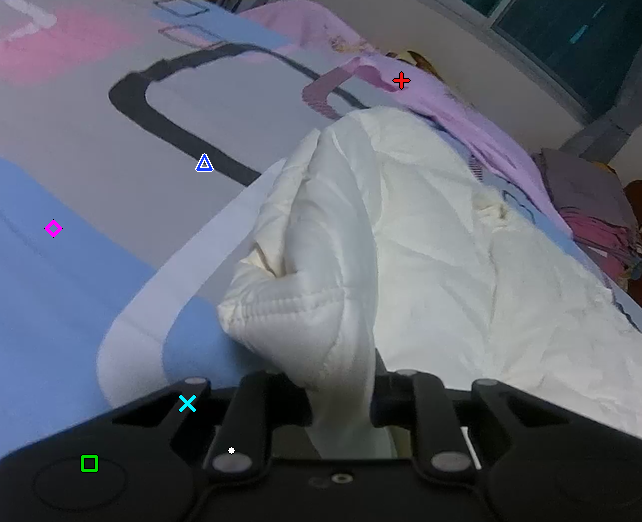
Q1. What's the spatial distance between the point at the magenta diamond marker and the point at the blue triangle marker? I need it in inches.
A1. 4.7

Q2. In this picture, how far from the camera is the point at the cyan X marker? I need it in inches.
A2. 3.2

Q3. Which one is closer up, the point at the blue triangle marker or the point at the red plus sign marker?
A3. point at the blue triangle marker

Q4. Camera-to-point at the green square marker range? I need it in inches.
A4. 2.0

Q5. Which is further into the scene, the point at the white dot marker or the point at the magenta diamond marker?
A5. point at the magenta diamond marker

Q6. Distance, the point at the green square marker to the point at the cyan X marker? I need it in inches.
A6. 1.3

